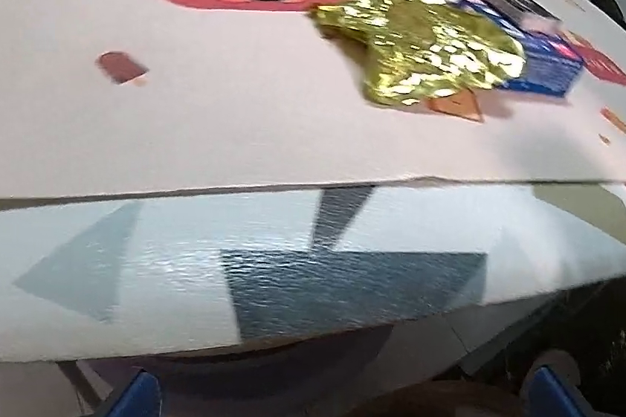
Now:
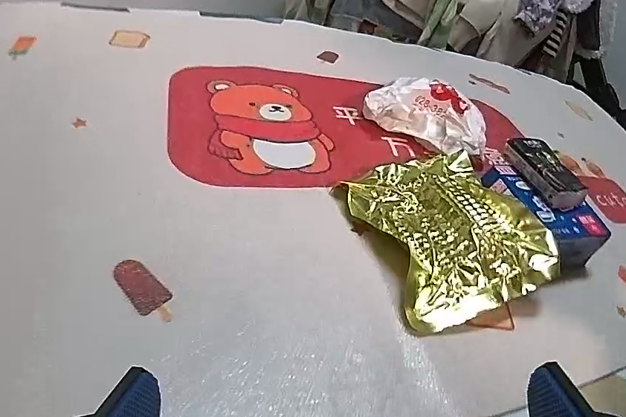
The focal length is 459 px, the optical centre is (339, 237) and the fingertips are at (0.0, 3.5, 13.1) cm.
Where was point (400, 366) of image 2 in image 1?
[357, 125]
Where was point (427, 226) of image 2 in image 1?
[391, 30]
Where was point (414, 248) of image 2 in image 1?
[377, 45]
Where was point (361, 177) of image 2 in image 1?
[334, 2]
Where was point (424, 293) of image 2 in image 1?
[385, 77]
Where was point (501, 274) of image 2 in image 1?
[465, 68]
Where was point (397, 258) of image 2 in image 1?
[362, 55]
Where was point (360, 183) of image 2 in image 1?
[331, 6]
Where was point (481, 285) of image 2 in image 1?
[443, 74]
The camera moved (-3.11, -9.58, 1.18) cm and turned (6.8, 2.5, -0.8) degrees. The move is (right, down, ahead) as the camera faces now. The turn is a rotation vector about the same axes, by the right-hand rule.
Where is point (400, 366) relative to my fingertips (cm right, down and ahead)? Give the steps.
Match in image 1: (357, 125)
Lens distortion: small
With the camera's turn undone = (357, 125) rotated by (-6.8, -2.5, 0.8) degrees = (338, 182)
Shift in y = 182 - 366 = -184 px
Pixels from centre = 182 - 237 = -55 px
Depth = (focal length * move down - pixels from centre * move ahead) / shift = (459 * (-9.58) - (-55) * 1.18) / (-184) = (-4397.22 - (-64.9)) / (-184) = -4332.32 / (-184) = 23.5 cm
Right of the camera: about 3.2 cm
Down from the camera: about 6.9 cm
From the fingertips = (right, down, depth) - fingertips = (3.2, 6.9, 23.5) - (0.0, 3.5, 13.1) = (3.2, 3.4, 10.4) cm
Between the fingers? no
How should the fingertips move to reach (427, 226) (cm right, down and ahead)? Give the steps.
Match in image 1: (391, 30)
Lens distortion: too large to triangulate
Depth: about 28.3 cm
Right of the camera = (x - centre x) * depth / focal length = (427 - 339) * 28.3 / 459 = 5.4 cm
Down from the camera = (y - centre y) * depth / focal length = (226 - 237) * 28.3 / 459 = -0.7 cm
From the fingertips = (right, down, depth) - fingertips = (5.4, -0.7, 28.3) - (0.0, 3.5, 13.1) = (5.4, -4.2, 15.2) cm
Between the fingers? no
